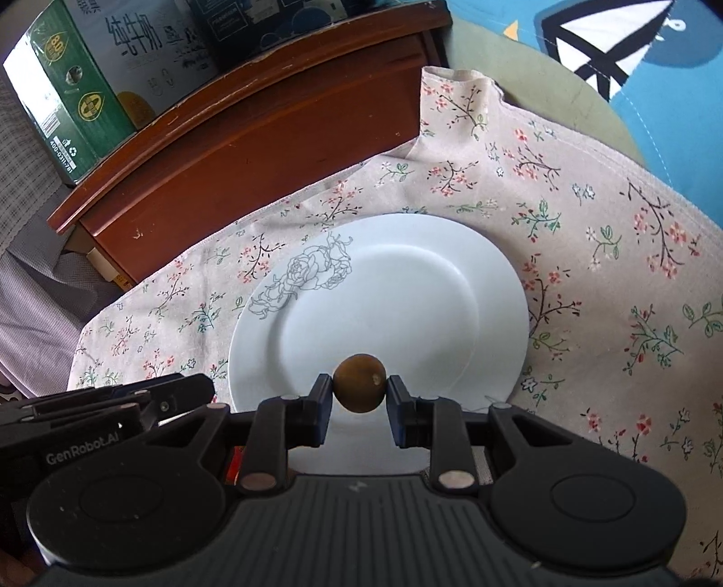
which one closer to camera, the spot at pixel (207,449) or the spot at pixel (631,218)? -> the spot at pixel (207,449)
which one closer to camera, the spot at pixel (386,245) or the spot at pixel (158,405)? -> the spot at pixel (158,405)
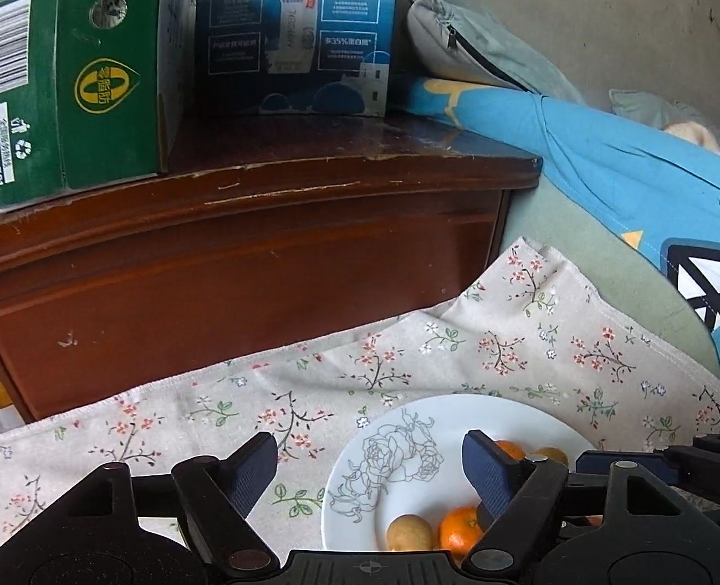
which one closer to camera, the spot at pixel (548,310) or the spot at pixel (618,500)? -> the spot at pixel (618,500)
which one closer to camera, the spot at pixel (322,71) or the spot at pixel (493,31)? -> the spot at pixel (493,31)
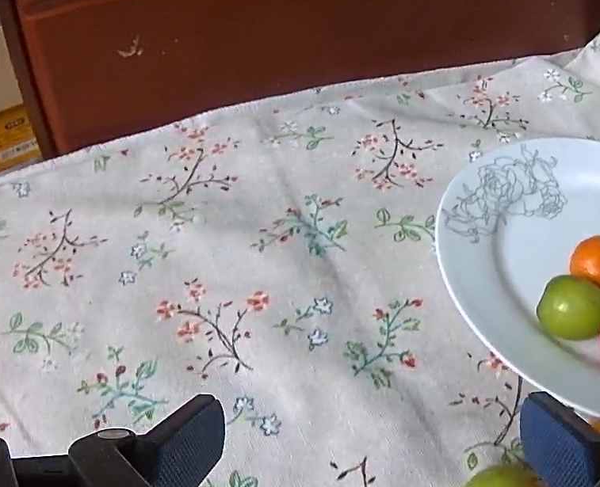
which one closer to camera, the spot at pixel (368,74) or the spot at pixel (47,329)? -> the spot at pixel (47,329)
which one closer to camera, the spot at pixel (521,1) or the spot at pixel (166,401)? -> the spot at pixel (166,401)
